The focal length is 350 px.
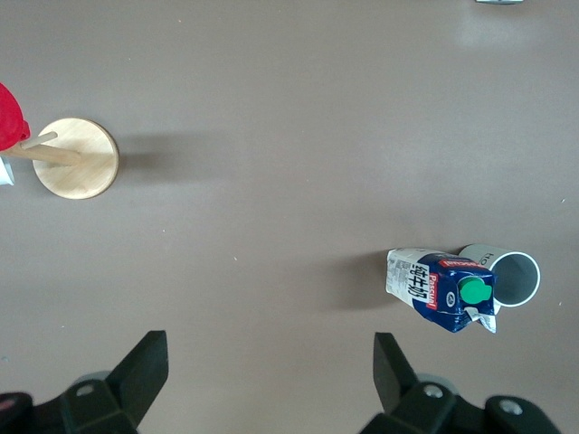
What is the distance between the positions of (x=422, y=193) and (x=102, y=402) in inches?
22.18

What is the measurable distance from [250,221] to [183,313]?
18.7 cm

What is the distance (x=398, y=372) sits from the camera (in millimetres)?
118

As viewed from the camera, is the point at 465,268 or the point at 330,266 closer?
the point at 465,268

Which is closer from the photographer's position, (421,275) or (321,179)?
(421,275)

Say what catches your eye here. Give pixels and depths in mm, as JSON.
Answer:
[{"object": "milk", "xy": [435, 290], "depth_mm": 443}, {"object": "cup", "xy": [511, 275], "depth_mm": 550}]

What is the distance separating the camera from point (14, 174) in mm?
538

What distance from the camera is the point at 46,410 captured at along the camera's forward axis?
0.102 meters

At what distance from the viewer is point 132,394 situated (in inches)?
4.66

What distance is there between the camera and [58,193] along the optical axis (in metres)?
0.535

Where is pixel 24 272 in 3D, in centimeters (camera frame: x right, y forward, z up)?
(-42.5, 55.2, -8.2)

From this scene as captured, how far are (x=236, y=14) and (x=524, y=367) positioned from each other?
77.4 cm

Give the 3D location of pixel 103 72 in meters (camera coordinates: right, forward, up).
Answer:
(-0.290, 0.534, 0.228)

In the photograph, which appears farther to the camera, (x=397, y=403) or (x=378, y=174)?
(x=378, y=174)

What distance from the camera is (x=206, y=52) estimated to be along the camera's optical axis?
54.2 cm

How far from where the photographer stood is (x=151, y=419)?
1.925 ft

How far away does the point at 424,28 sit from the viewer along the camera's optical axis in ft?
1.838

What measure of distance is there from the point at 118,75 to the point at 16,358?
0.481 meters
